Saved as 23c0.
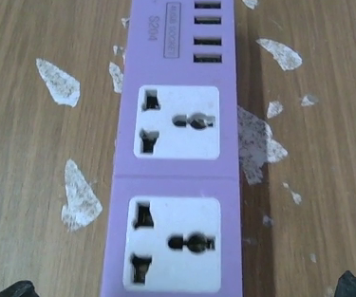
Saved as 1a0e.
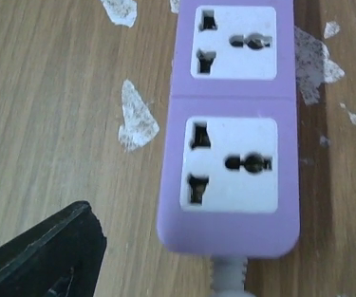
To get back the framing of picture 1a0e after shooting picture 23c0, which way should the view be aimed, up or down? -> Down
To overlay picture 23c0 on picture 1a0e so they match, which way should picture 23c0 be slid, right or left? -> Right
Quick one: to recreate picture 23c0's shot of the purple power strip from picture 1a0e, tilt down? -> No
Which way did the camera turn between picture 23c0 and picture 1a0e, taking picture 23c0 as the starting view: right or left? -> Left
